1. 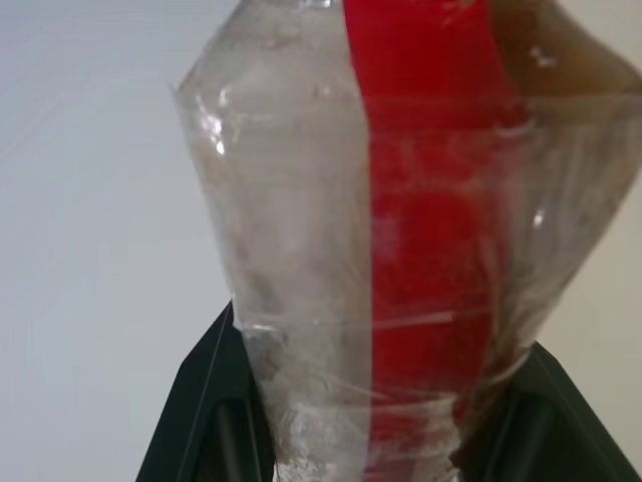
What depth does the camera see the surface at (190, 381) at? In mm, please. 66 mm
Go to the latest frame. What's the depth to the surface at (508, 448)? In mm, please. 67 mm
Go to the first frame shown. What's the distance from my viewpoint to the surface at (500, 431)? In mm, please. 68 mm
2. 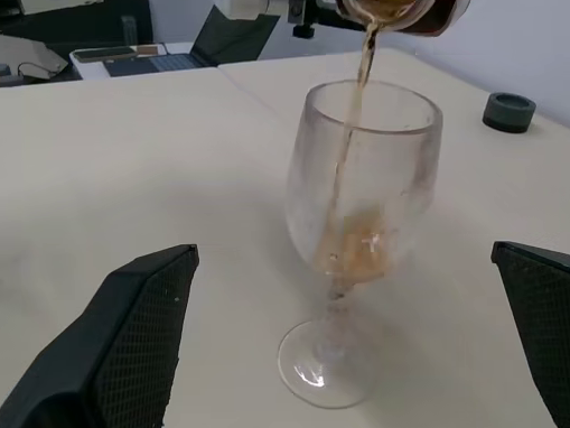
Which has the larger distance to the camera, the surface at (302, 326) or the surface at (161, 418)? the surface at (302, 326)
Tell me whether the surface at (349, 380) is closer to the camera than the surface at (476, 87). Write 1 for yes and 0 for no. 1
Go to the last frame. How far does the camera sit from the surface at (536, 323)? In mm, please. 83 mm
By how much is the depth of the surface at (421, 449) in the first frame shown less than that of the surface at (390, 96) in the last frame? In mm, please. 130 mm
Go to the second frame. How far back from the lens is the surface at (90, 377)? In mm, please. 57 mm
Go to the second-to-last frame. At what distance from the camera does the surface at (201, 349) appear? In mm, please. 72 mm
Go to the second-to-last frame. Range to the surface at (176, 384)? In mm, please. 65 mm
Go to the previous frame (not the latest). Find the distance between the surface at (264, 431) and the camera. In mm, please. 67 mm
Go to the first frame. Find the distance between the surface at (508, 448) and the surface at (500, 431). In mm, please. 3 mm
